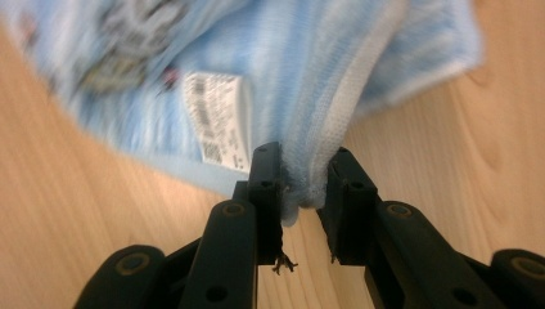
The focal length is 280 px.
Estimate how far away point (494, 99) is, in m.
0.158
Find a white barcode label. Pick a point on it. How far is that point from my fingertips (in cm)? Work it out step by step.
Where the fingertips would meet: pixel (294, 170), depth: about 11.2 cm
White barcode label: pixel (219, 121), depth: about 14.1 cm
Forward = object depth - fingertip depth = 14.1 - 11.2 = 2.9 cm
Right of the fingertips: about -3.5 cm
Down from the fingertips: about -2.3 cm
Distance = sqrt(forward^2 + right^2 + down^2) = sqrt(2.9^2 + (-3.5)^2 + (-2.3)^2) = 5.1 cm
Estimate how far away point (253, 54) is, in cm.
13.5
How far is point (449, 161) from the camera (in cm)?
16.6
